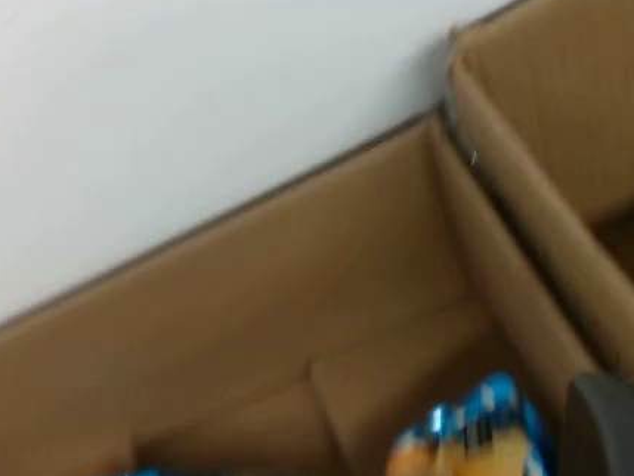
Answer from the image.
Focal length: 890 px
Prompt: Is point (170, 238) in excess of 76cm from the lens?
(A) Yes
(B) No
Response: (B)

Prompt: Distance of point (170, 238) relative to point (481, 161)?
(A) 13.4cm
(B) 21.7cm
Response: (A)

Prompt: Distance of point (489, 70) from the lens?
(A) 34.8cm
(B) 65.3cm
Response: (A)

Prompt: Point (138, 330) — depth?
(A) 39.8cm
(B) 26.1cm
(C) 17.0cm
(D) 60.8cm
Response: (A)

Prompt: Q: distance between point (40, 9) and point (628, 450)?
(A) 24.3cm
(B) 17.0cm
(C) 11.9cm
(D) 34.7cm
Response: (A)

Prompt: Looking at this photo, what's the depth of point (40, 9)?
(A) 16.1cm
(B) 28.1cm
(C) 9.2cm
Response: (B)

